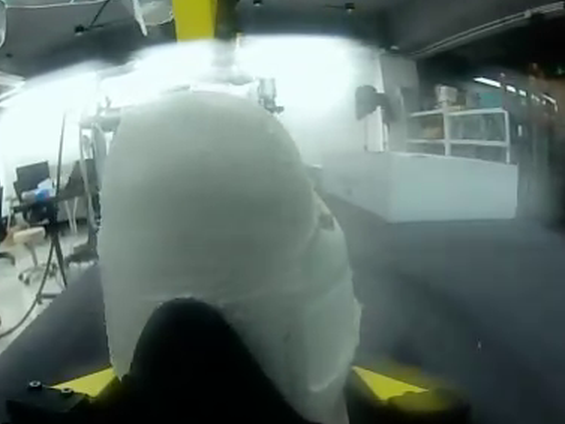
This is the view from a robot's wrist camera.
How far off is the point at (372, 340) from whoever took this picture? around 16.4 cm
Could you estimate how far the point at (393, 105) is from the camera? around 484.7 cm
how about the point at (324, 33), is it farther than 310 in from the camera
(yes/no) no
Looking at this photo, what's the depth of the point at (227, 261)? around 7.0 cm
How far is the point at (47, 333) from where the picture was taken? around 16.9 cm
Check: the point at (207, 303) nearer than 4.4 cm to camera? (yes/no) no
